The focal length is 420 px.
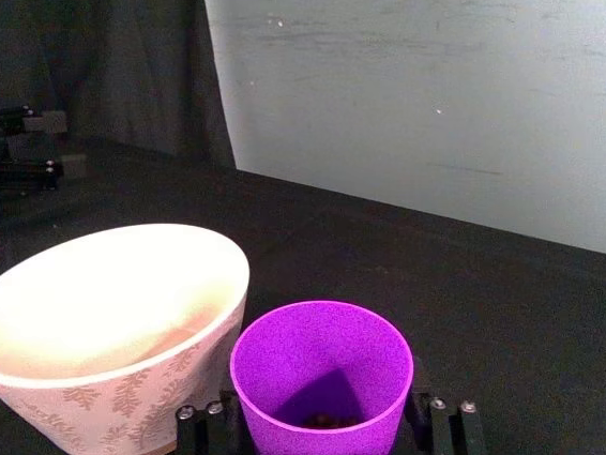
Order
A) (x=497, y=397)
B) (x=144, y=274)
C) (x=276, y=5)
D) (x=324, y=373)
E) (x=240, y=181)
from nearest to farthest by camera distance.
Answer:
(x=324, y=373) → (x=497, y=397) → (x=144, y=274) → (x=240, y=181) → (x=276, y=5)

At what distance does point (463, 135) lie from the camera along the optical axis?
0.67 meters

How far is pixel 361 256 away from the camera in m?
0.37

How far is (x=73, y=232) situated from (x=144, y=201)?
89 millimetres

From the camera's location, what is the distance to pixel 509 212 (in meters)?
0.68

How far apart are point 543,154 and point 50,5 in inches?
33.48

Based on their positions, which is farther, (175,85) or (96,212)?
(175,85)

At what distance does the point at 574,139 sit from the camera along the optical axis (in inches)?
23.09

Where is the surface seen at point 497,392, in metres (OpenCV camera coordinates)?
(0.111, 0.094, 0.244)

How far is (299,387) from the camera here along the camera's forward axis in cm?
16.5

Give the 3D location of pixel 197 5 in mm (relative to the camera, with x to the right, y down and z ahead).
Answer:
(-198, -417, 774)

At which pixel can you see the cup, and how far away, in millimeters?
(321, 383), 166 millimeters

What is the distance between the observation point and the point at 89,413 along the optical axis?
160mm

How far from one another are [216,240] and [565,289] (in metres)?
0.26

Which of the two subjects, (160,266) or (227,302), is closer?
(227,302)

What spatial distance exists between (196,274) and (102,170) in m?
0.43

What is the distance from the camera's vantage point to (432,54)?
2.132 feet

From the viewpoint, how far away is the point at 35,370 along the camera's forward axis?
8.47 inches
